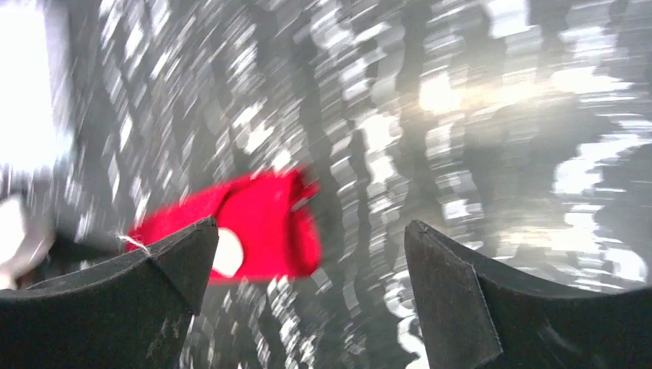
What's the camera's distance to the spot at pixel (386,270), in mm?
Roughly 319 millimetres.
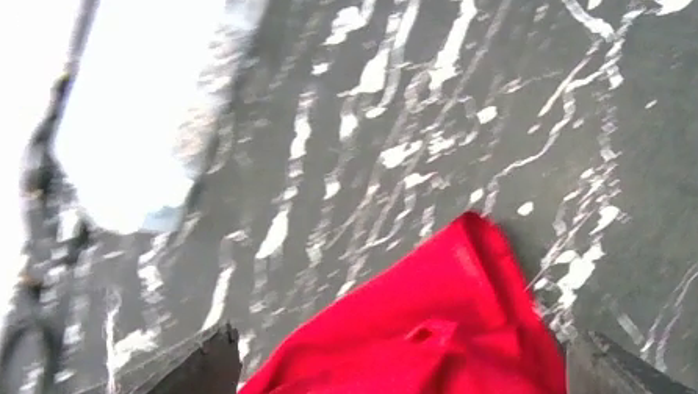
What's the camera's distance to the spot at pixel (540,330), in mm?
Roughly 252 millimetres.
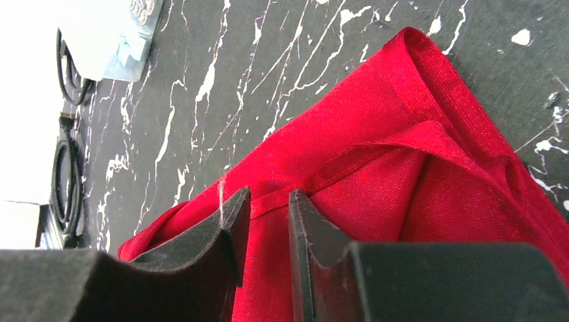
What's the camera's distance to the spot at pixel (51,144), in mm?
Roughly 537 millimetres.
